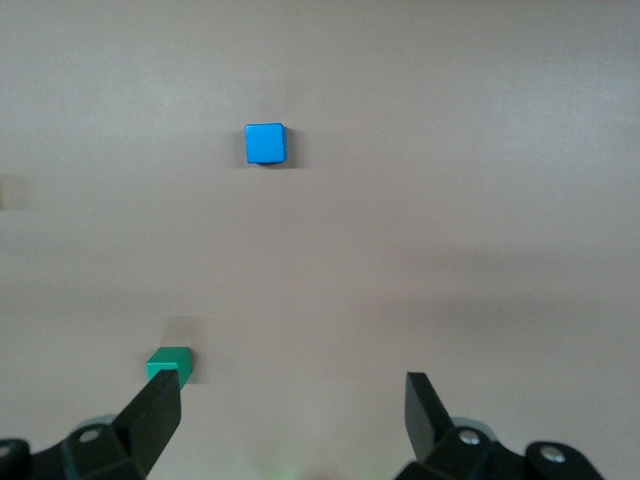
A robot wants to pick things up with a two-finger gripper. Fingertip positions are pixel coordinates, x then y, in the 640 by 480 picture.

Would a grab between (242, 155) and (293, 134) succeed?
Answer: Yes

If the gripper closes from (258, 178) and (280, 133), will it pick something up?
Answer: No

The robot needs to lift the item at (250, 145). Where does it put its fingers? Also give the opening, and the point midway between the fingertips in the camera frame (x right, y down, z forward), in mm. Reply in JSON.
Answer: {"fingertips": [[242, 146], [293, 142]], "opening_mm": 71, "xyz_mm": [-75, -134, 534]}

